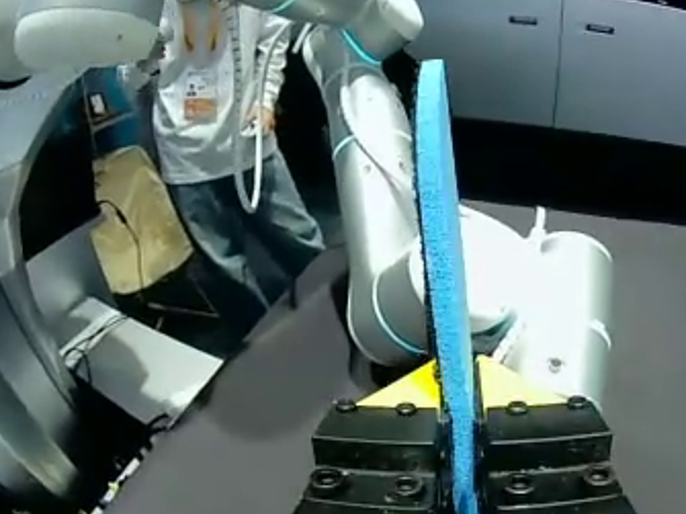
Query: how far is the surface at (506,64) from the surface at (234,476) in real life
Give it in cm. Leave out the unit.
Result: 241.2
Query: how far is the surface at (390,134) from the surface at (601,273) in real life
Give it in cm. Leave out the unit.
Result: 27.4
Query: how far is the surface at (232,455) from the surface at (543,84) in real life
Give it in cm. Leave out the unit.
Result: 239.5
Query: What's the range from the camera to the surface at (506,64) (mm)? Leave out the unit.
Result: 2149
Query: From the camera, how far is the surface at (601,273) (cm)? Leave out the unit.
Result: 35.1
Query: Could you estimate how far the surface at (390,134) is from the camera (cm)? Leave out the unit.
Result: 47.7
